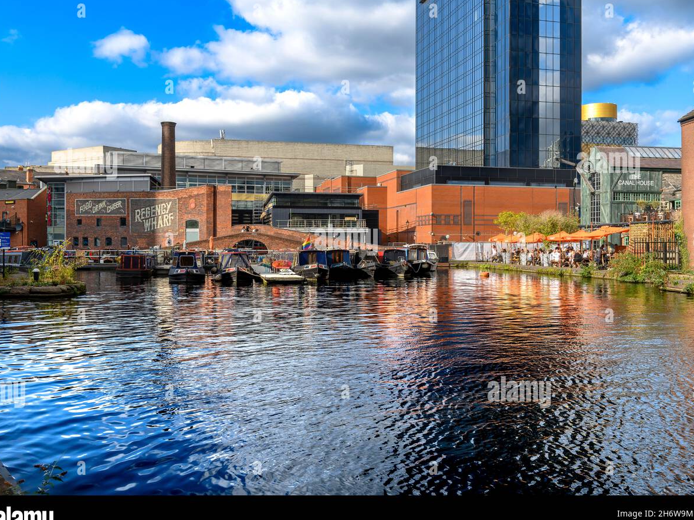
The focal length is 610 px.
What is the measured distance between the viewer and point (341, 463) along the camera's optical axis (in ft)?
23.8

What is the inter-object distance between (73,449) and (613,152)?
83.2 metres

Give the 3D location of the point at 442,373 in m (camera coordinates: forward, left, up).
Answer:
(12.20, -1.91, -2.27)

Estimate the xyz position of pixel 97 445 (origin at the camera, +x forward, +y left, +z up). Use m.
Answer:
(7.89, 3.24, -2.41)

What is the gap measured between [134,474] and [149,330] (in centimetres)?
1195

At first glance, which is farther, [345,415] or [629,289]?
[629,289]

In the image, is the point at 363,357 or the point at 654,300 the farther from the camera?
the point at 654,300

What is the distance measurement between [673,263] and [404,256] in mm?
21439

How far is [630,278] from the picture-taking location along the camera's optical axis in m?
39.4

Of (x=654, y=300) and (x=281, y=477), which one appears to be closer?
(x=281, y=477)

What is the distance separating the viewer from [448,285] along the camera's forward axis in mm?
39492

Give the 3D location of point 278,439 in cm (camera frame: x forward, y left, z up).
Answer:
(810, 92, -239)

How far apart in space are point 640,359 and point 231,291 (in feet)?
85.9

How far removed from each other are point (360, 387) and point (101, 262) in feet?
229

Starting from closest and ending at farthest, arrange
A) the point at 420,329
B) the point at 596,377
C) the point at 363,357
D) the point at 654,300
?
the point at 596,377, the point at 363,357, the point at 420,329, the point at 654,300

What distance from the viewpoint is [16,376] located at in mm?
11878

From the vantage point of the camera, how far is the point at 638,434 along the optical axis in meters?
8.30

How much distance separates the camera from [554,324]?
19.6 metres

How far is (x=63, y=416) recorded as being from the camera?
9200 mm

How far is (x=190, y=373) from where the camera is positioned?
39.8 feet

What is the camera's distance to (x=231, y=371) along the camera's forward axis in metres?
12.4
